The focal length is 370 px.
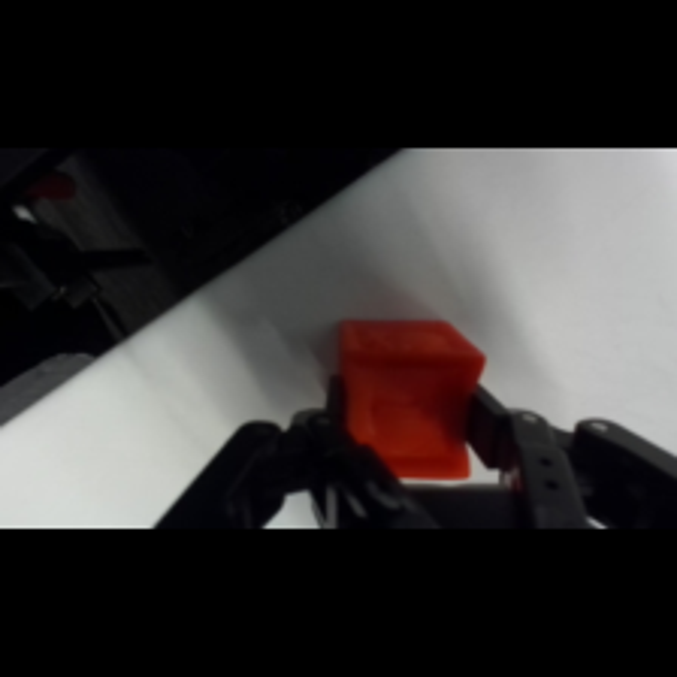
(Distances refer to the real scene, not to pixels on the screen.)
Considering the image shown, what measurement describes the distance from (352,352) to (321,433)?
0.042 meters

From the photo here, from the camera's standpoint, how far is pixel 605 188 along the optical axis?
0.550 ft

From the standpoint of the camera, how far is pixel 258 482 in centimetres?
9.9

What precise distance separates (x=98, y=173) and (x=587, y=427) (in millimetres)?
1171

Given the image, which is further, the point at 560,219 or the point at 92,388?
the point at 92,388

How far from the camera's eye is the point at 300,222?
172 millimetres

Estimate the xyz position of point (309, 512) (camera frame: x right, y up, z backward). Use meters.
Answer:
(-0.017, -0.098, -0.211)

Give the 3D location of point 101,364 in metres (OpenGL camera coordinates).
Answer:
(-0.124, -0.011, -0.191)

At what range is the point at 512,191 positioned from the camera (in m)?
0.168

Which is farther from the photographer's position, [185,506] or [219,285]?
[219,285]

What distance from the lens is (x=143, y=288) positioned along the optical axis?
1.006 metres

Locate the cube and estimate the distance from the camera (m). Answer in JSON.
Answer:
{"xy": [406, 394], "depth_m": 0.140}

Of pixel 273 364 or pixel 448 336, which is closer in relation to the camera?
pixel 448 336

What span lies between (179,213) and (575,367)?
1.006 meters

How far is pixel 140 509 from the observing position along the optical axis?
0.212 m

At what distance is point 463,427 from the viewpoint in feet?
0.470

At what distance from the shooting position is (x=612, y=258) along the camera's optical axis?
0.175m
